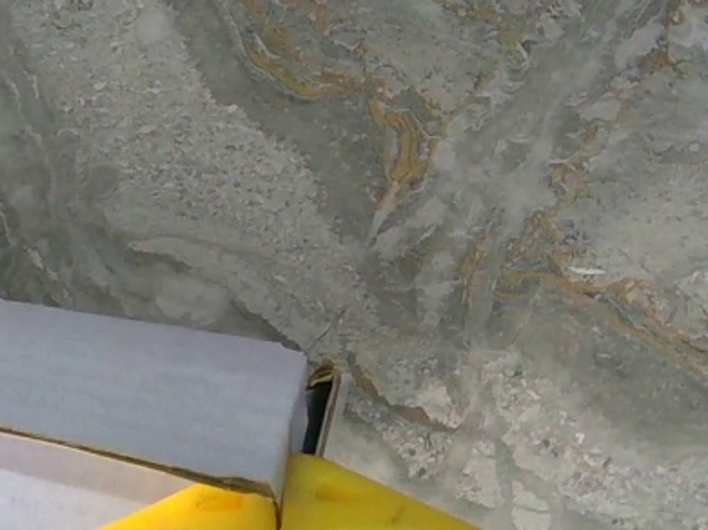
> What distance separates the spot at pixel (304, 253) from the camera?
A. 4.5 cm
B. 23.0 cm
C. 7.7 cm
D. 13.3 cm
B
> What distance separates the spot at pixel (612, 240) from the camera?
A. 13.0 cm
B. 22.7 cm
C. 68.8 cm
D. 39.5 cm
B
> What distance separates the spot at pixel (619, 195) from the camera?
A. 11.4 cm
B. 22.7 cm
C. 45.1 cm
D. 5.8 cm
B
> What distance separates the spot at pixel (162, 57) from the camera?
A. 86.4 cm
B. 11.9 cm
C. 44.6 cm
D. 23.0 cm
D
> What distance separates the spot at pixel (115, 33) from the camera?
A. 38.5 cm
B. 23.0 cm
B
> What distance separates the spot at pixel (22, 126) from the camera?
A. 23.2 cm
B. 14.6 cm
A
